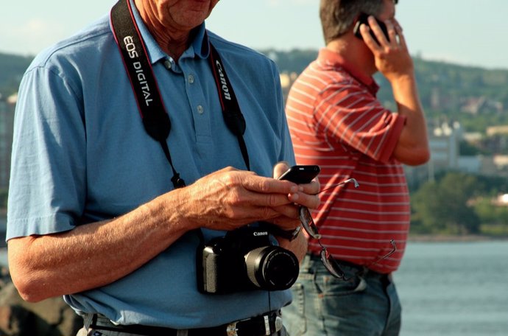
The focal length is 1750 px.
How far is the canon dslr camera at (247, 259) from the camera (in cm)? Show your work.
Edge pixels: (196, 267), (298, 260)
True size: about 23.9 cm
Apparent size = sqrt((298 - 196)^2 + (267 - 260)^2) = 102 px
Depth = focal length * true size / apparent size = 1750 * 23.9 / 102 = 410.0 cm
